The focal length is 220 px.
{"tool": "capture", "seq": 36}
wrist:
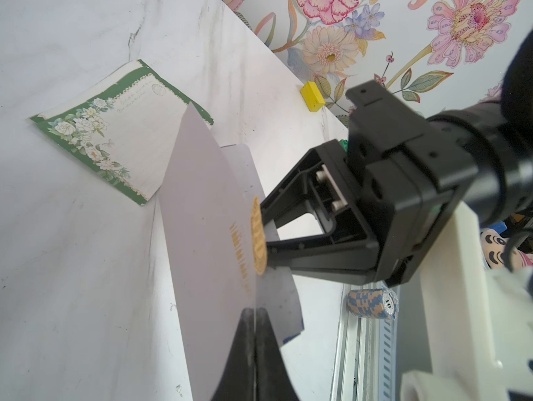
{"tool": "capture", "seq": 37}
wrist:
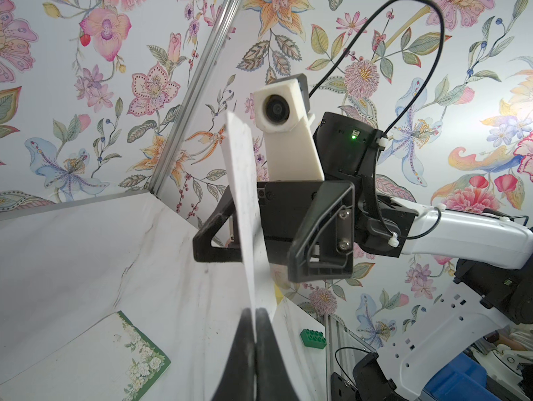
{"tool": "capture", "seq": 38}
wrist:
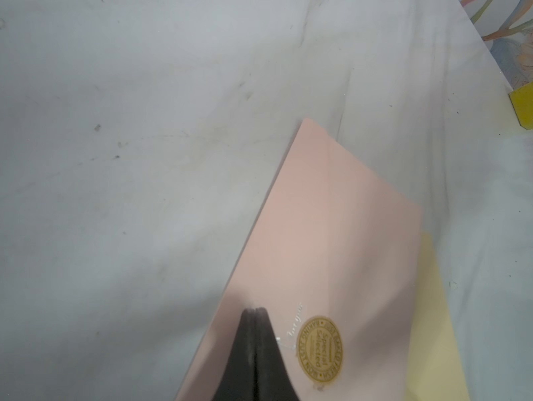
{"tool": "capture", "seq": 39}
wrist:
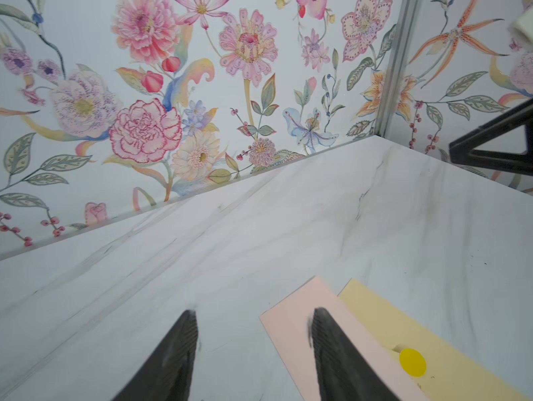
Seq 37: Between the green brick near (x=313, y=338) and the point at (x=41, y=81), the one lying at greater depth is the green brick near (x=313, y=338).
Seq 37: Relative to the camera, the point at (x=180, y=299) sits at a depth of 0.481 m.
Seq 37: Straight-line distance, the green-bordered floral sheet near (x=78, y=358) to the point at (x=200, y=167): 0.585 m.
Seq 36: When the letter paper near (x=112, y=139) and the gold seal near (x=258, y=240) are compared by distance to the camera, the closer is the gold seal.
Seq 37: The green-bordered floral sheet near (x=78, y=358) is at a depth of 0.306 m.
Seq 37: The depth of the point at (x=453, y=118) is 0.601 m.
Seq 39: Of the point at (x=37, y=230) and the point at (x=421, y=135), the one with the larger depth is the point at (x=421, y=135).
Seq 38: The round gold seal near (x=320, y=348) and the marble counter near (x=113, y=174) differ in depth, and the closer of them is the marble counter.
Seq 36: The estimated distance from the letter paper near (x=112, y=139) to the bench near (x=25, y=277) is 0.149 m.
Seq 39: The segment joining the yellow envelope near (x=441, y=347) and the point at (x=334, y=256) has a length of 0.167 m.
